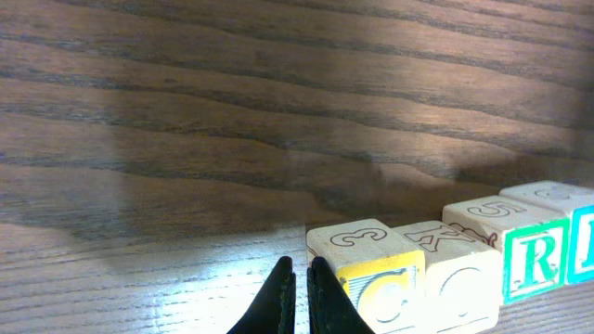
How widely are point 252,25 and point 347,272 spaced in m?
0.082

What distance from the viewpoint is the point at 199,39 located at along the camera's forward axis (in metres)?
0.094

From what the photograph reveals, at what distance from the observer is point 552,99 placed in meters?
0.134

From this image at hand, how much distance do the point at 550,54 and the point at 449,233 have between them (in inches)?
3.67

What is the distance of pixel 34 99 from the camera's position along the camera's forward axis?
85mm

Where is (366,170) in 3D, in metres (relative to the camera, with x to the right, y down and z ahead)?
(0.026, 0.001, 0.116)

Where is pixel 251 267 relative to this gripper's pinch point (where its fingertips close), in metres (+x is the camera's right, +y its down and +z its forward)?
(-0.017, 0.003, 0.015)

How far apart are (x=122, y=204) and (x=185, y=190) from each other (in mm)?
19

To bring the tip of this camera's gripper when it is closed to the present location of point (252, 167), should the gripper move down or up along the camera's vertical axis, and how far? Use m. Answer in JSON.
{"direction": "up", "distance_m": 0.034}

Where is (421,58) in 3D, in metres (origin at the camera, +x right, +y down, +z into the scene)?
(0.047, -0.042, 0.115)

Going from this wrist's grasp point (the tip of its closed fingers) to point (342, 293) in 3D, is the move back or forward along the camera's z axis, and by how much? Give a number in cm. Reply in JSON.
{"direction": "back", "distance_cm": 2.3}

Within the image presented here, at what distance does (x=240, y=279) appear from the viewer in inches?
4.33

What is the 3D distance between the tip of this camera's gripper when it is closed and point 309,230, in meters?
0.022

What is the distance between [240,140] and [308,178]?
0.092 feet

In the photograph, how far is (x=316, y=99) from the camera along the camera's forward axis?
0.350 feet

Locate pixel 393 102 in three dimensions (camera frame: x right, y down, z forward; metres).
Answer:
(0.036, -0.025, 0.115)

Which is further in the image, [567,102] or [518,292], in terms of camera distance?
[567,102]

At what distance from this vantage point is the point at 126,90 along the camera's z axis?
91 millimetres

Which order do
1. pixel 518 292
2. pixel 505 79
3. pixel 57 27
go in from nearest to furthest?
pixel 57 27 → pixel 518 292 → pixel 505 79

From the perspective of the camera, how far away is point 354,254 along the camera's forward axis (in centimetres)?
9.1

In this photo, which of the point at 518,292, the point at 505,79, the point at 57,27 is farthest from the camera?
the point at 505,79

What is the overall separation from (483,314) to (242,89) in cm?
11.2

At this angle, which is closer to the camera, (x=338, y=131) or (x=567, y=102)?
(x=338, y=131)

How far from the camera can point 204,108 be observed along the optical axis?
0.320 feet

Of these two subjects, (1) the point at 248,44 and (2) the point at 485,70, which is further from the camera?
(2) the point at 485,70

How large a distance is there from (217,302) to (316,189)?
55 millimetres

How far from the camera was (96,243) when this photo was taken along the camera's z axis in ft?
0.314
